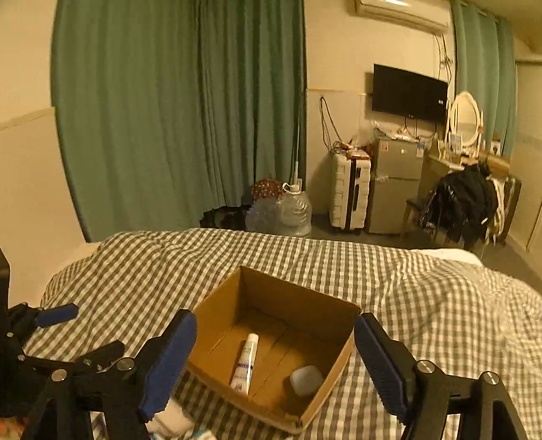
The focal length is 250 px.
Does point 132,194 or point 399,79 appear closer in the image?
point 132,194

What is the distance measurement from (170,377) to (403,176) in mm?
1990

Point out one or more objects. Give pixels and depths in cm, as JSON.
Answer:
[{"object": "pale earbud case", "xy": [306, 379], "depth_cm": 30.5}, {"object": "tube", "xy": [244, 362], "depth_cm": 34.2}, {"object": "cardboard box", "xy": [329, 311], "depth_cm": 34.5}]

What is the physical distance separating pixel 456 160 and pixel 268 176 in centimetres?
173.2

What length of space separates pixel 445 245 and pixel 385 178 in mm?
709

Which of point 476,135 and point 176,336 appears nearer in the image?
point 176,336

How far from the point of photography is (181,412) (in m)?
0.240

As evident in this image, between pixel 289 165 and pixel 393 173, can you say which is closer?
pixel 393 173

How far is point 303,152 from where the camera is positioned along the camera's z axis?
2.137m

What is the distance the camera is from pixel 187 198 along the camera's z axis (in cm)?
188.2

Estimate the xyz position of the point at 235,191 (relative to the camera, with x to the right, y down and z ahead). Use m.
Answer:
(-0.338, -0.277, 2.383)

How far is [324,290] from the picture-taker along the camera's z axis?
0.454 m

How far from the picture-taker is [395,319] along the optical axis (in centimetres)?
36.7

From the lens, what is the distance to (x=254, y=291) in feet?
1.380

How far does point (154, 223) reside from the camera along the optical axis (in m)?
1.397

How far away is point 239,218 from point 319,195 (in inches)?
29.28

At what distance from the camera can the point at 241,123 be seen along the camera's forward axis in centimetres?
213.8

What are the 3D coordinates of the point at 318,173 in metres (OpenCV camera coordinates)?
(0.416, -0.412, 2.185)
